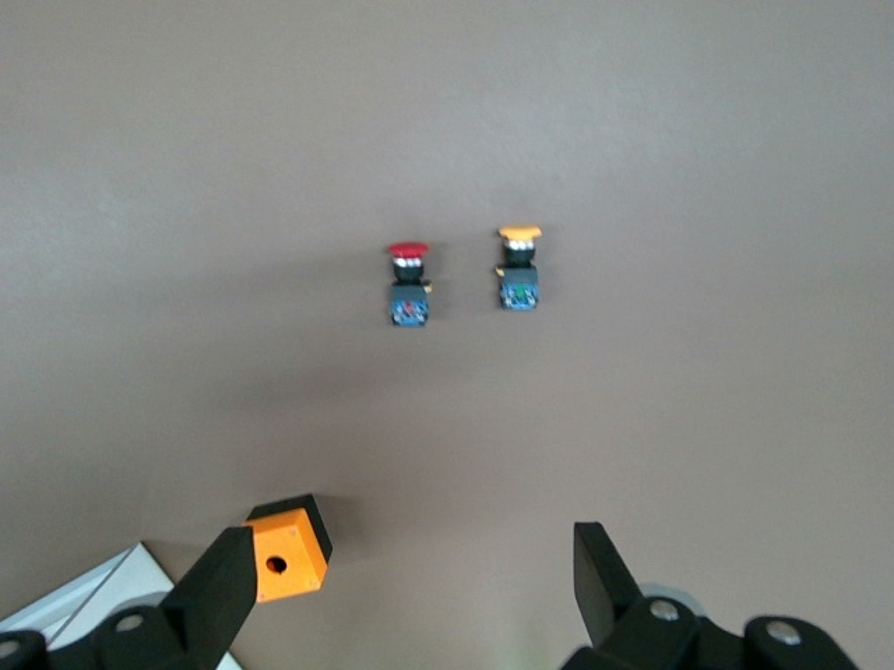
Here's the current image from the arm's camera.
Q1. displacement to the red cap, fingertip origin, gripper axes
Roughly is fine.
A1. left: 27 mm, then up: 100 mm, then forward: 355 mm

